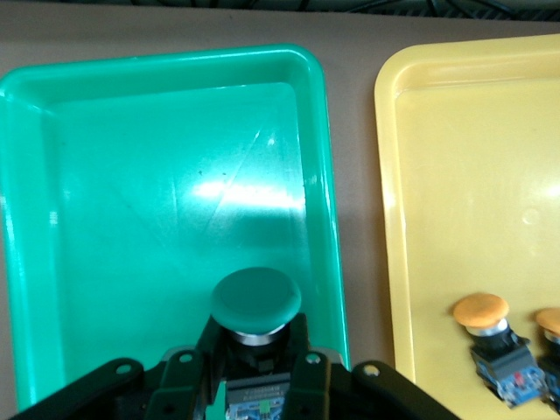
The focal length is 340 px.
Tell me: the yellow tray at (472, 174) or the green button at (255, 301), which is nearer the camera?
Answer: The green button.
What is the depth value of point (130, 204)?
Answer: 0.276 meters.
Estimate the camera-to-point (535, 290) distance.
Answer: 0.280 meters.
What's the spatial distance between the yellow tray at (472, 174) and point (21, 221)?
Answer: 0.361 meters.
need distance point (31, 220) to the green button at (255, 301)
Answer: 0.225 meters.
